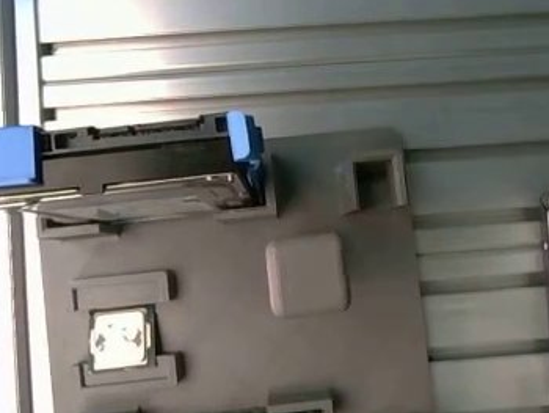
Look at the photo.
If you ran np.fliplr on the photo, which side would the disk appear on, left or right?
right
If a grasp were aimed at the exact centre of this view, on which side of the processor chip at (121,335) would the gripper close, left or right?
right
